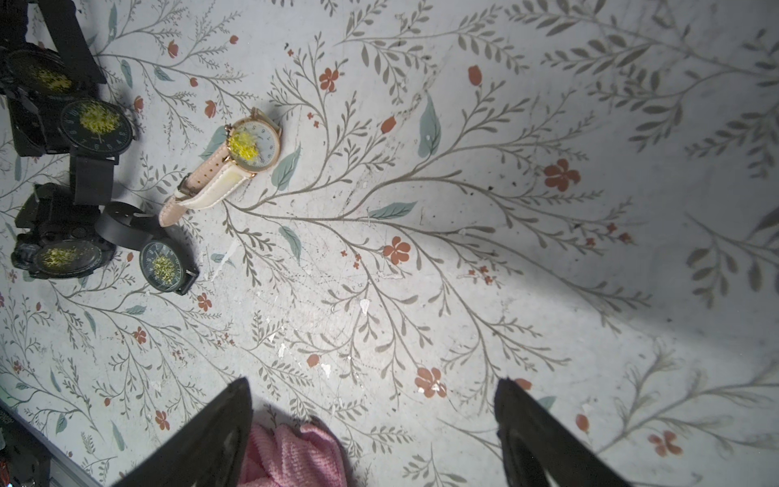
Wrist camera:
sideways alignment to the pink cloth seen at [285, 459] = Left: 0.061 meters
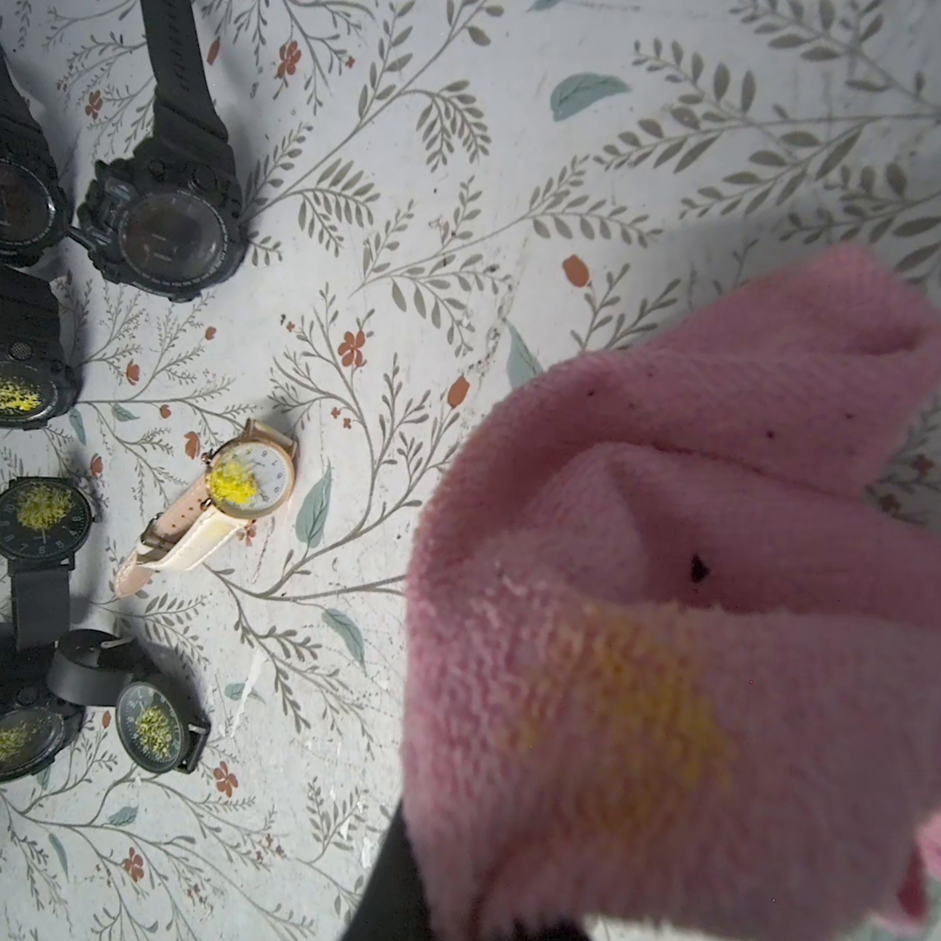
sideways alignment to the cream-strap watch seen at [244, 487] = Left: 0.085 meters
